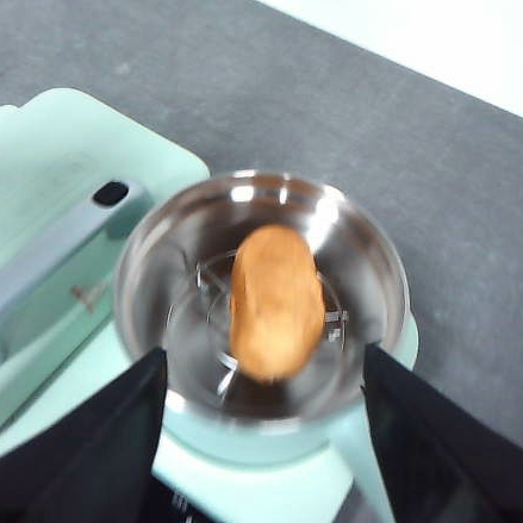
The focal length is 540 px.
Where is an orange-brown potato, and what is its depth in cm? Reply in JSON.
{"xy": [275, 297], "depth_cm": 28.2}
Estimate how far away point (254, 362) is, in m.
0.278
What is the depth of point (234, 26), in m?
0.641
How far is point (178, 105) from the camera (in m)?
0.557
